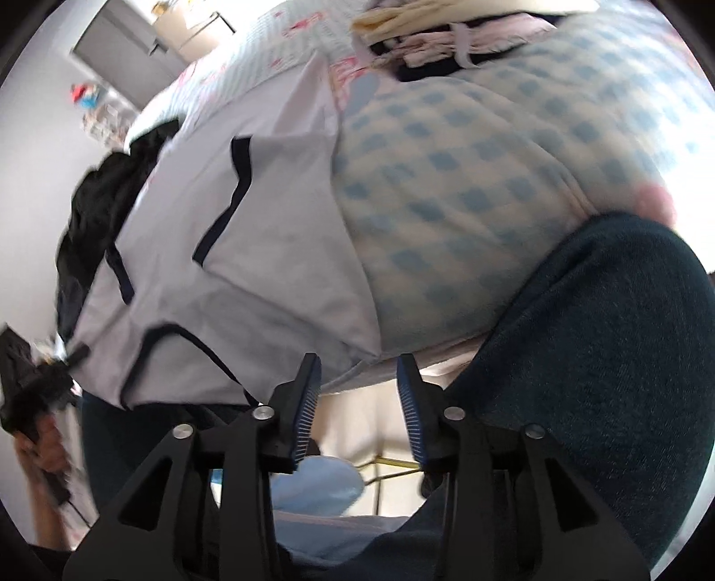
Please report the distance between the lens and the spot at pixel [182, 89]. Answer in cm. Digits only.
69.0
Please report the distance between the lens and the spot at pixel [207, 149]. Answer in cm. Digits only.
31.4
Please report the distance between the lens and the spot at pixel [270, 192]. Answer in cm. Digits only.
17.3
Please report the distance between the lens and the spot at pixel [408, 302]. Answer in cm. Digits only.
13.4
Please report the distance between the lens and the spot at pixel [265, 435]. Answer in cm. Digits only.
7.0
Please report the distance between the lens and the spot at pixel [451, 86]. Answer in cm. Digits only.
15.2
